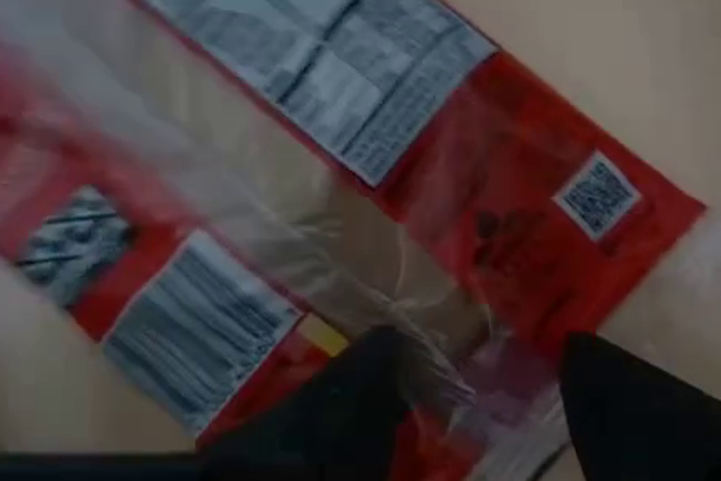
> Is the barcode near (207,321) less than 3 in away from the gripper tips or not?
yes
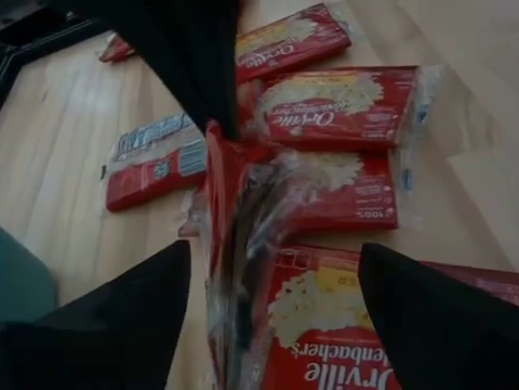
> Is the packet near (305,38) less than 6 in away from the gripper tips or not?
no
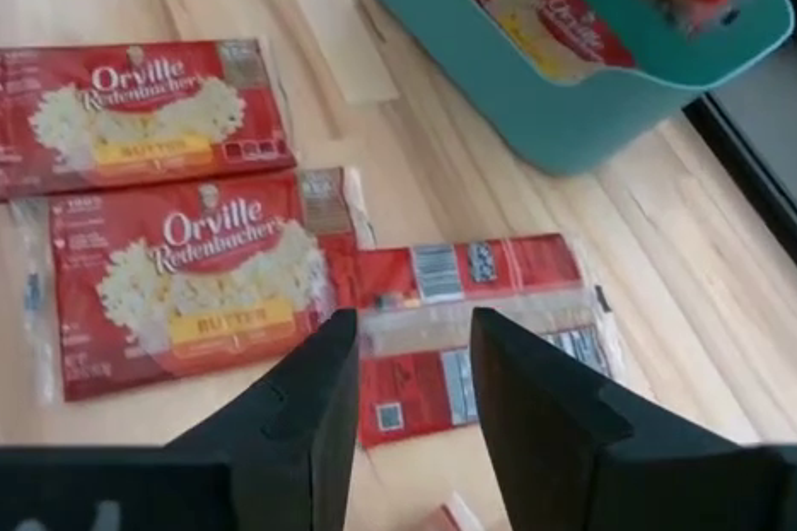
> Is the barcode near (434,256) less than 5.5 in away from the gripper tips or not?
no
